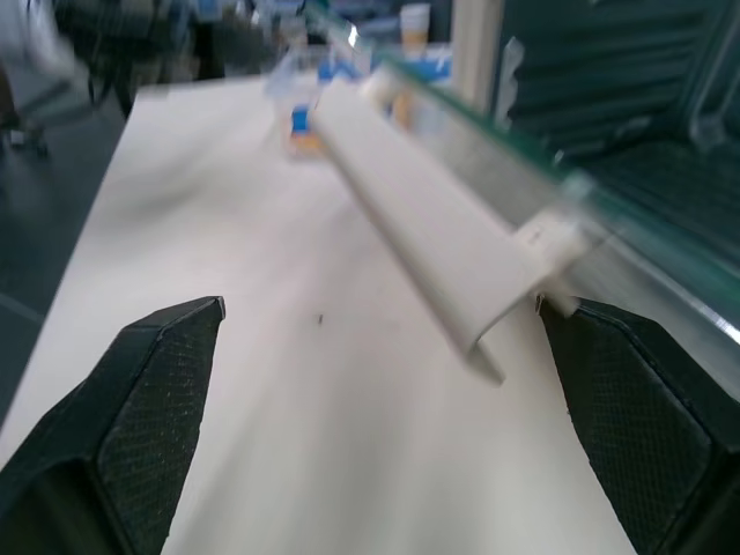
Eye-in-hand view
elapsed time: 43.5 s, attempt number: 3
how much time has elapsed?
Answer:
43.5 s have elapsed.
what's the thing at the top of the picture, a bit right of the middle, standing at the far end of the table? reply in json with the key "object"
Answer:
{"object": "cup"}
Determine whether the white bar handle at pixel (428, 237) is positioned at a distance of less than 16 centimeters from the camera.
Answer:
Yep.
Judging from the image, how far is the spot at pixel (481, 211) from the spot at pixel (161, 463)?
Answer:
8.2 centimeters.
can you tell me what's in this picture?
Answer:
a gripper with two dark, textured fingers is over a white table, next to a white bar handle on a tilted glass panel, with a blurry room behind.
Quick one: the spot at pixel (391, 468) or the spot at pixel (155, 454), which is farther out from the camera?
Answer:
The spot at pixel (391, 468).
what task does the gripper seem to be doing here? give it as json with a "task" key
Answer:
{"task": "moving a glass-paned door by its white bar handle, likely opening or closing it"}
